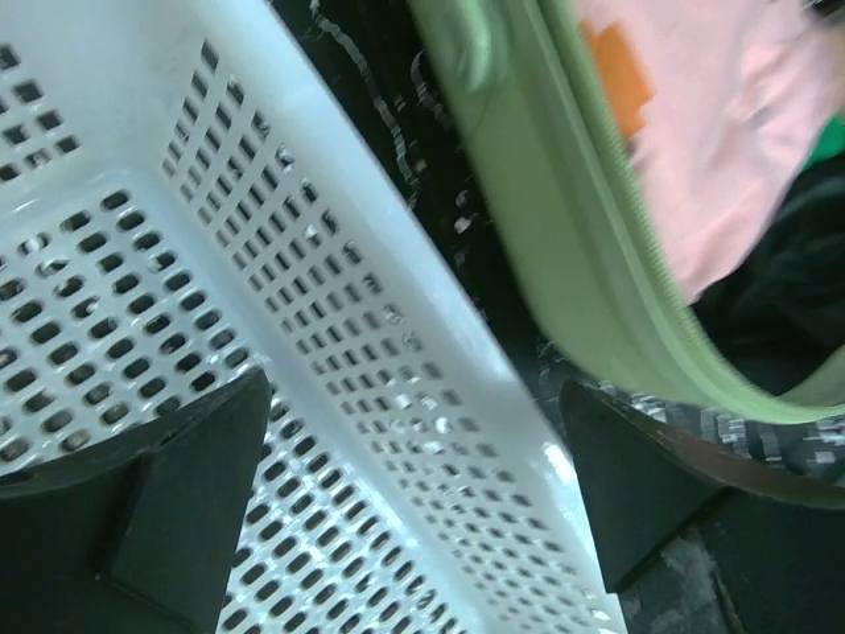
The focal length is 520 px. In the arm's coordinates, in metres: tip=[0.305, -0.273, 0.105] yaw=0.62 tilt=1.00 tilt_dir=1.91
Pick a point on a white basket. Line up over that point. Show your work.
White basket: at (203, 227)
Where the gripper would land: (339, 378)
Gap right in the image ~ -0.059 m
Gap up in the image ~ 0.059 m
Image right, in the arm's axes = (cos(yaw), sin(yaw)) = (cos(0.62), sin(0.62)) = (0.814, 0.581)
Image up, in the arm's axes = (-sin(yaw), cos(yaw)) = (-0.581, 0.814)
Move = gap right * image right + gap up * image up = -0.059 * (0.814, 0.581) + 0.059 * (-0.581, 0.814) = (-0.082, 0.014) m
Target = tip + move = (0.305, -0.273) + (-0.082, 0.014) = (0.223, -0.259) m
Distance to move = sqrt((-0.082)**2 + 0.014**2) = 0.083 m
Already lined up (within 0.02 m)? 0.083 >= 0.02, so no
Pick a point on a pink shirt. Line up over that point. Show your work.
Pink shirt: at (717, 205)
Where the gripper would land: (339, 378)
Gap right in the image ~ 0.133 m
Gap up in the image ~ 0.073 m
Image right, in the arm's axes = (cos(yaw), sin(yaw)) = (cos(0.62), sin(0.62)) = (0.814, 0.581)
Image up, in the arm's axes = (-sin(yaw), cos(yaw)) = (-0.581, 0.814)
Move = gap right * image right + gap up * image up = 0.133 * (0.814, 0.581) + 0.073 * (-0.581, 0.814) = (0.066, 0.137) m
Target = tip + move = (0.305, -0.273) + (0.066, 0.137) = (0.371, -0.136) m
Distance to move = sqrt(0.066**2 + 0.137**2) = 0.152 m
Already lined up (within 0.02 m)? 0.152 >= 0.02, so no
